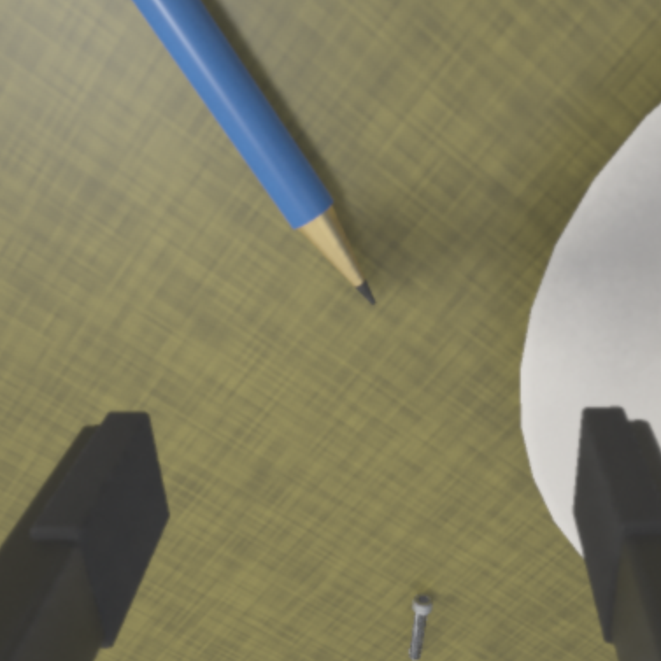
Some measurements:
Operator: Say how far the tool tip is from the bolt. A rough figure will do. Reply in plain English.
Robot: About 15 cm.
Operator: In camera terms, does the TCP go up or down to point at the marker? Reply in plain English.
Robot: The answer is up.
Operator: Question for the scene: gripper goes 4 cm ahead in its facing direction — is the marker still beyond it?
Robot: yes
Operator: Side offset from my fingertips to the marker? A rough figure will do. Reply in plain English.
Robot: Something like 3 cm left.
